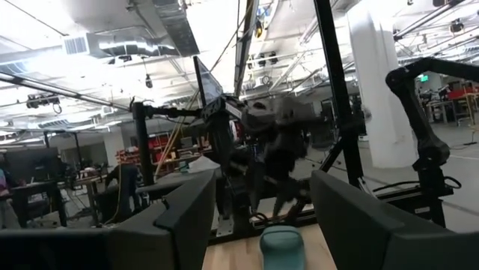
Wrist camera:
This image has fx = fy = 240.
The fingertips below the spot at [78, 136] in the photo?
yes
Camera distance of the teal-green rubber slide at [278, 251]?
approximately 17.6 inches
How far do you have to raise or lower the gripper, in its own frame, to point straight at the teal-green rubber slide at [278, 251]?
down 11.6 inches
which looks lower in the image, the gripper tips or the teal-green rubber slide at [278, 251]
the teal-green rubber slide at [278, 251]
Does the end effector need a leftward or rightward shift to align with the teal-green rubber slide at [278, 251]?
right
